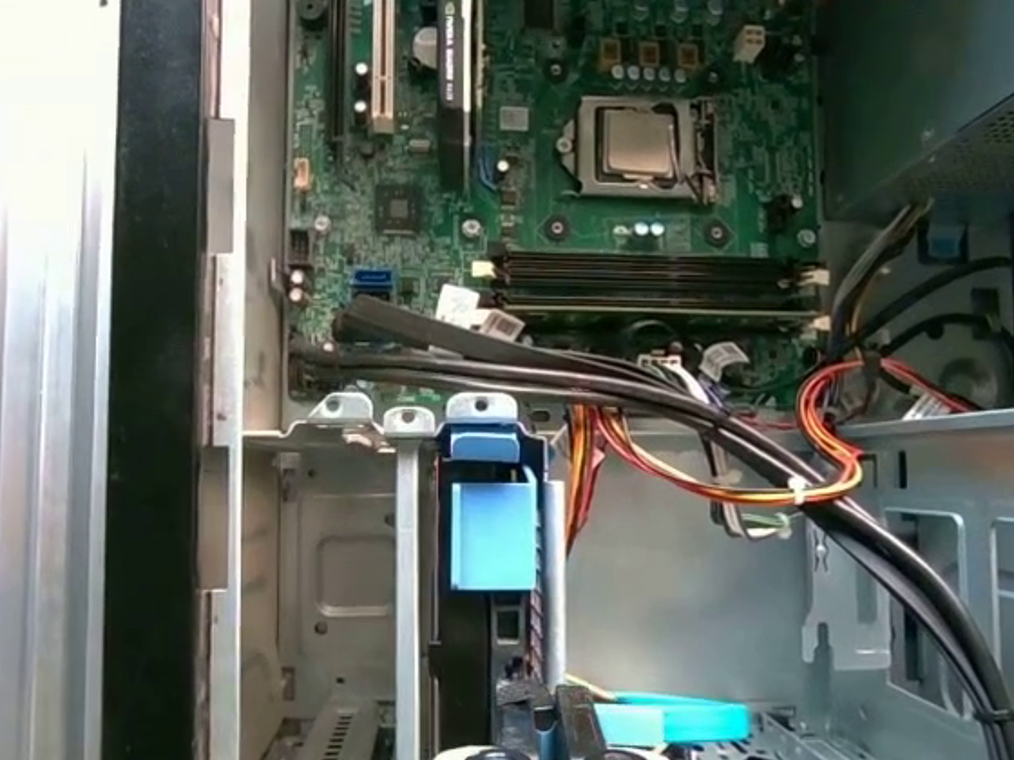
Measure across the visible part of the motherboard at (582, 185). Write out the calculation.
Physical size ≈ 24.4 cm
Endpoints: (290, 185), (817, 185)
Size in the image = 817 − 290 = 527 px
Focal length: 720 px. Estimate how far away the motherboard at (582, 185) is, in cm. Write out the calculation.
Distance from the camera = focal length × physical size / size in the image = 720 × 24.4 / 527 = 33.3 cm
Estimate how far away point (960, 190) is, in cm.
31.3
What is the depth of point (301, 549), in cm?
32.0
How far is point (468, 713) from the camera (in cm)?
17.7
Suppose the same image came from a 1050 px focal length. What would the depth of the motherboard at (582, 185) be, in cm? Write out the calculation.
Distance from the camera = focal length × physical size / size in the image = 1050 × 24.4 / 527 = 48.6 cm
